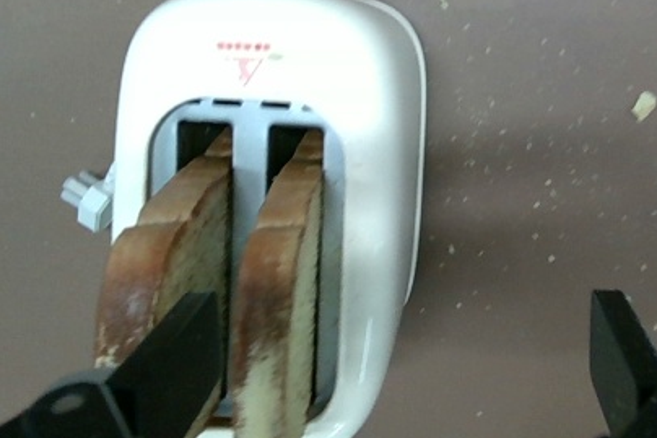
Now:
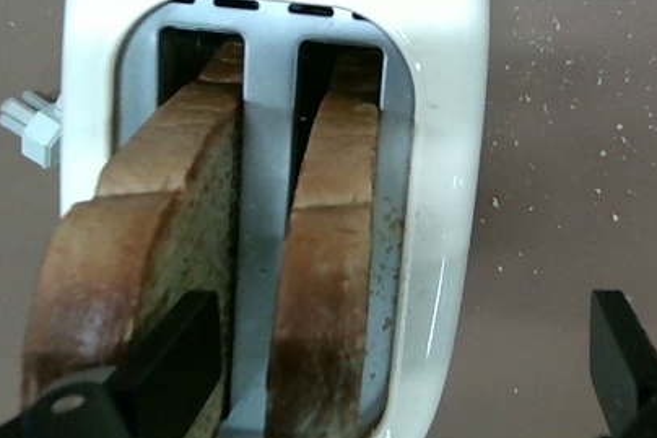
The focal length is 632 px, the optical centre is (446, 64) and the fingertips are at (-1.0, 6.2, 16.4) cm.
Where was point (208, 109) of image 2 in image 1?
[209, 173]
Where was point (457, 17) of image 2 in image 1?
[372, 106]
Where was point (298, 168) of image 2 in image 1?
[262, 206]
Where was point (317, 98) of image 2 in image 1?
[283, 163]
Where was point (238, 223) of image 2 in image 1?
[230, 253]
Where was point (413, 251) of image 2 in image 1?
[349, 267]
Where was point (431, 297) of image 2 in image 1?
[365, 301]
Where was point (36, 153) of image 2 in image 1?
[89, 220]
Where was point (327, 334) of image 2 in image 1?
[267, 297]
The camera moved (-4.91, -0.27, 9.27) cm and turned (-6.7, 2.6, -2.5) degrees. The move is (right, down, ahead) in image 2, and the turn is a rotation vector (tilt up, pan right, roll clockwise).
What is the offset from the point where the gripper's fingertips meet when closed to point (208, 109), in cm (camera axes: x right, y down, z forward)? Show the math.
In image 1: (209, 173)
Lens distortion: small
Corrected for the turn = (209, 173) rotated by (6.7, -2.6, 2.5) degrees = (176, 88)
Shift in x = 176 − 208 = -32 px
Pixels from centre = 176 − 446 = -270 px
Depth = (focal length × move right − pixels from centre × move ahead) / shift = (632 × (-4.91) − (-270) × 9.27) / (-32) = (-3103.12 − (-2502.9)) / (-32) = -600.22 / (-32) = 18.8 cm
Right of the camera = (x − centre x) × depth / focal length = (208 − 446) × 18.8 / 632 = -7.1 cm
Down from the camera = (y − centre y) × depth / focal length = (109 − 64) × 18.8 / 632 = 1.3 cm
Offset = (right, down, depth) − fingertips = (-7.1, 1.3, 18.8) − (-1.0, 6.2, 16.4) = (-6.1, -4.9, 2.4) cm
If I closed now, would that point be between the fingertips? no
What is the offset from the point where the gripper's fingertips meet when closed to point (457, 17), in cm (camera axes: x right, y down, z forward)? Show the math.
In image 1: (372, 106)
Lens distortion: small
Corrected for the turn = (372, 106) rotated by (6.7, -2.6, 2.5) degrees = (343, 28)
Shift in x = 343 − 457 = -114 px
Pixels from centre = 343 − 446 = -103 px
Depth = (focal length × move right − pixels from centre × move ahead) / shift = (632 × (-4.91) − (-103) × 9.27) / (-114) = (-3103.12 − (-954.81)) / (-114) = -2148.31 / (-114) = 18.8 cm
Right of the camera = (x − centre x) × depth / focal length = (457 − 446) × 18.8 / 632 = 0.3 cm
Down from the camera = (y − centre y) × depth / focal length = (17 − 64) × 18.8 / 632 = -1.4 cm
Offset = (right, down, depth) − fingertips = (0.3, -1.4, 18.8) − (-1.0, 6.2, 16.4) = (1.3, -7.6, 2.4) cm
If I closed now, would that point be between the fingertips? no
